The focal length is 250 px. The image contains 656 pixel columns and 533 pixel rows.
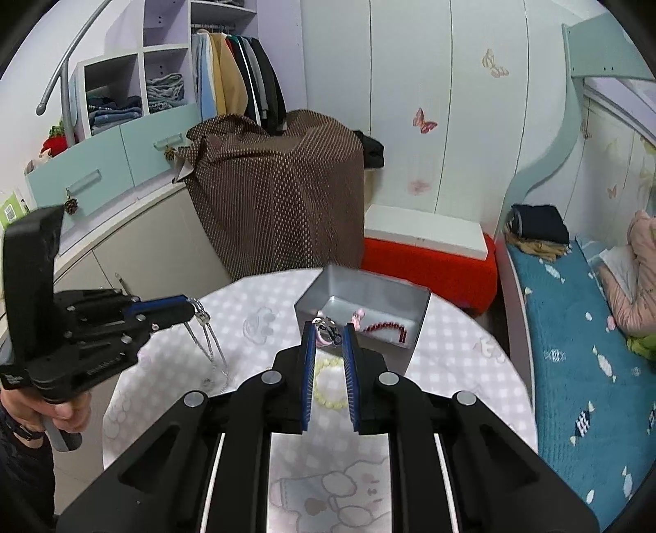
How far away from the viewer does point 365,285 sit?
34.1 centimetres

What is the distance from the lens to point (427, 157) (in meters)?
1.144

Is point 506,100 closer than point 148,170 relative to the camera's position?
No

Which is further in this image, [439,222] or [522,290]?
[439,222]

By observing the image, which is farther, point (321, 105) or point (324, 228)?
point (321, 105)

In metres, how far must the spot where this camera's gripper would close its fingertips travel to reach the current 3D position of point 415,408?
0.072

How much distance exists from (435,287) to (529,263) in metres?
0.491

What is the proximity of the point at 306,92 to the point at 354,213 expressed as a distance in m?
0.752

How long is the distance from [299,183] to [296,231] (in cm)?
13.8

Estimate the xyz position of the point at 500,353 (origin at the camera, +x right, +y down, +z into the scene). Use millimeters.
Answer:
(242, 121, 279)

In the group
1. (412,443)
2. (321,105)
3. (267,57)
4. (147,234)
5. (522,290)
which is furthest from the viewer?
(321,105)

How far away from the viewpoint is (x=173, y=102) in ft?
2.387

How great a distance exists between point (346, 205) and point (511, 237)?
812 mm

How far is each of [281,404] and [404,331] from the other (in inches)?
11.39

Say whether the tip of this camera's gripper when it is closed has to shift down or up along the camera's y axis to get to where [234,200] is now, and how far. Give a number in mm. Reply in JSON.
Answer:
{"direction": "up", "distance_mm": 258}

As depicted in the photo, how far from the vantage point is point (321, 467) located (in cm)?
19.7

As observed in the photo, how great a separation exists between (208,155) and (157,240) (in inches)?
13.46

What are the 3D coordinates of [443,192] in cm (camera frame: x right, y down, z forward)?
(62.0, -39.7, 121.9)

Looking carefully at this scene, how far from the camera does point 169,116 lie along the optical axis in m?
0.692

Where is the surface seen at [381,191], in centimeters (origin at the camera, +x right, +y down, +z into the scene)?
(30.1, -42.2, 135.9)

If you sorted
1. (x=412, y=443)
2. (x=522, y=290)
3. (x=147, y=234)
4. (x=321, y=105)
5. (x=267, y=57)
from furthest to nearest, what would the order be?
(x=321, y=105), (x=267, y=57), (x=522, y=290), (x=147, y=234), (x=412, y=443)

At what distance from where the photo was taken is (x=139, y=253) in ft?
2.200

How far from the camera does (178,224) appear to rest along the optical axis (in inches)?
31.97

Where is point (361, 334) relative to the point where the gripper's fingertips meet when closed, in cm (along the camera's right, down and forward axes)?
(3.4, 3.3, 12.6)

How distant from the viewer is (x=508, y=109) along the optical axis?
31.55 inches

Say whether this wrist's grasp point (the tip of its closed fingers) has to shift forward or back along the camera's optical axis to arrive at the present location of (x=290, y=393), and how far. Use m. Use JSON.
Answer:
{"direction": "back", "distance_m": 0.057}

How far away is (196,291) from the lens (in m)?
0.956
